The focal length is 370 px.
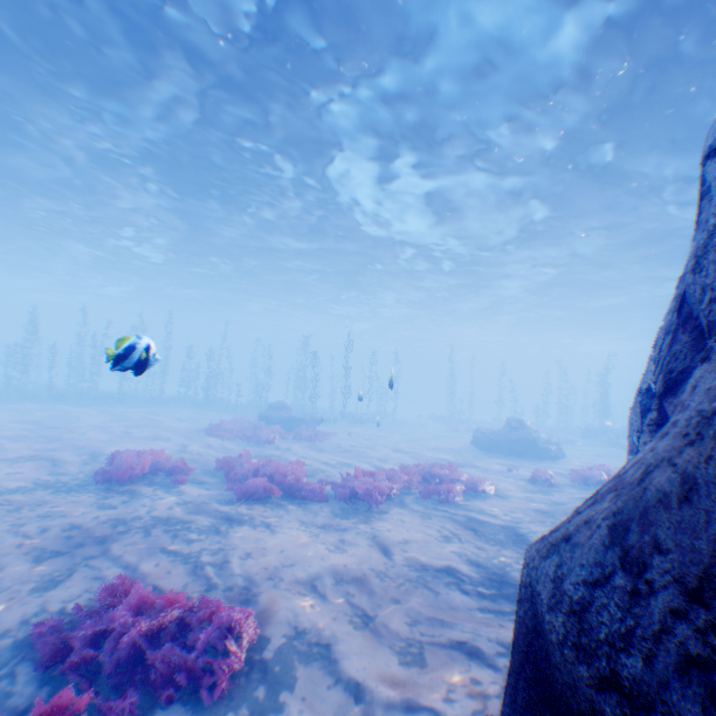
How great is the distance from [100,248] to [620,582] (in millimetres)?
38380

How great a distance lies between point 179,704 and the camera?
150 inches

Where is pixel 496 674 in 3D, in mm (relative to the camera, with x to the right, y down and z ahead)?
(1460, 3336, 3957)

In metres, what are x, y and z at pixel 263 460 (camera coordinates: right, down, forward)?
(-2.99, 3.24, 11.80)

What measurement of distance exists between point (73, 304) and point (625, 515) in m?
79.0

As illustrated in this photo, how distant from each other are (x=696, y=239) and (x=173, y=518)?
969 centimetres

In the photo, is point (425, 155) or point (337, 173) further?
point (337, 173)

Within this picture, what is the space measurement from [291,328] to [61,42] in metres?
57.4

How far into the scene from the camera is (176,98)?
43.4 ft

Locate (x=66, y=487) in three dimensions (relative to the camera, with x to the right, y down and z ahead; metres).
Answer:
(-7.33, 3.24, 9.29)

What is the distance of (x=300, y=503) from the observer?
380 inches

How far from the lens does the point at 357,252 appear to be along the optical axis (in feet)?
88.2

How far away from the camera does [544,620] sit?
2219 mm

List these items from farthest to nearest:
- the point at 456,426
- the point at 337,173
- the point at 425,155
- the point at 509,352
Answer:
1. the point at 509,352
2. the point at 456,426
3. the point at 337,173
4. the point at 425,155

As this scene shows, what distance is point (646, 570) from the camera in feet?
6.53

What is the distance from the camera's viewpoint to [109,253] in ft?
105

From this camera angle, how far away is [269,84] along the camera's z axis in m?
12.3

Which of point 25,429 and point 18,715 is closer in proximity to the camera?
point 18,715

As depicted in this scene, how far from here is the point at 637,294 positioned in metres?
31.3

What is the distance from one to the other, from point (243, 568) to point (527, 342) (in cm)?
6304

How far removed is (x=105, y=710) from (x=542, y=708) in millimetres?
4062

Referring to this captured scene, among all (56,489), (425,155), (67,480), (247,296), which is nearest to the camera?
(56,489)

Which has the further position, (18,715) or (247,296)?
(247,296)
